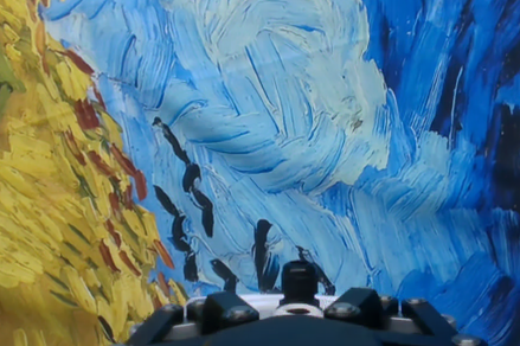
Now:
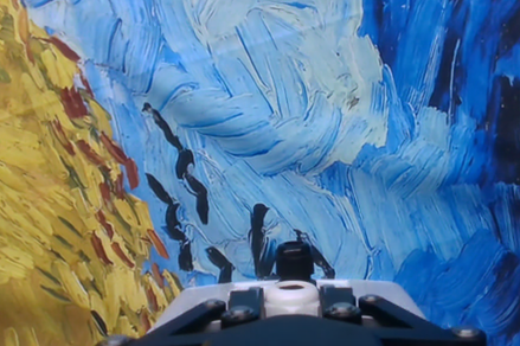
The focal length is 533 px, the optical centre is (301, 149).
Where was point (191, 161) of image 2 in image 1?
[198, 176]
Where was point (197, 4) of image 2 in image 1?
[209, 23]
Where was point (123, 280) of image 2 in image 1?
[130, 287]
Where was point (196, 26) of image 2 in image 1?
[207, 45]
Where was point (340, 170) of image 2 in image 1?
[342, 190]
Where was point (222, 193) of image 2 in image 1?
[227, 208]
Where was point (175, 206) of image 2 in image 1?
[182, 218]
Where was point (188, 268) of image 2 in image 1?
[193, 278]
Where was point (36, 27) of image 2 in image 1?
[52, 40]
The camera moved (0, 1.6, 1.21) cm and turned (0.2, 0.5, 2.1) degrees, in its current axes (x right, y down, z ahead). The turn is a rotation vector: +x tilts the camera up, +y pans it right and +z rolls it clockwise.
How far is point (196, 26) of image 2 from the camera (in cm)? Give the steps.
Same point in image 1: (207, 45)
Lens distortion: small
With the camera's turn undone = (207, 45) rotated by (-0.2, -0.5, -2.1) degrees = (199, 50)
Disparity in y = 50 - 26 = 24 px
Pixels from centre = 50 - 149 = -99 px
Depth = (focal length * move down - pixels from centre * move ahead) / disparity = (533 * 1.6 - (-99) * 1.21) / 24 = (852.8 - (-119.79)) / 24 = 972.59 / 24 = 40.5 cm
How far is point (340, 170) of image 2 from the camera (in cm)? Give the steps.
Same point in image 1: (342, 190)
Lens distortion: small
With the camera's turn undone = (342, 190) rotated by (-0.2, -0.5, -2.1) degrees = (339, 190)
Disparity in y = 190 - 170 = 20 px
Pixels from centre = 190 - 149 = 41 px
Depth = (focal length * move down - pixels from centre * move ahead) / disparity = (533 * 1.6 - 41 * 1.21) / 20 = (852.8 - 49.61) / 20 = 803.19 / 20 = 40.2 cm
